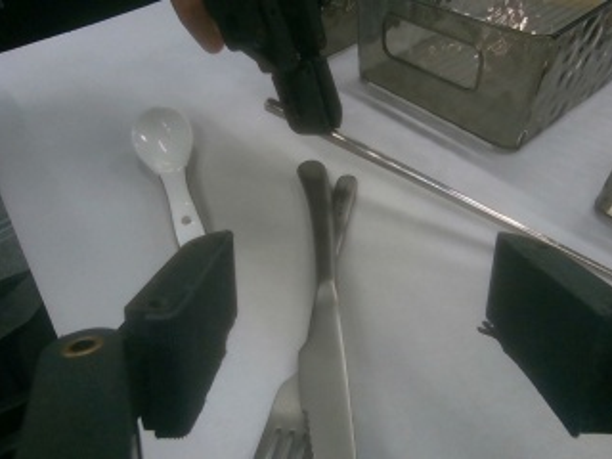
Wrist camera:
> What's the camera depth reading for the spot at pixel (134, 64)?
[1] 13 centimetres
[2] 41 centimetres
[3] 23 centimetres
[2] 41 centimetres
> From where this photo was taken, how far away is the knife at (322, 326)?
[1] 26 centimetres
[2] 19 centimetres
[2] 19 centimetres
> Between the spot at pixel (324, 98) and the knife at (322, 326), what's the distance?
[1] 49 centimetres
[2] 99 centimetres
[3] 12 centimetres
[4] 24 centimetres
[3] 12 centimetres
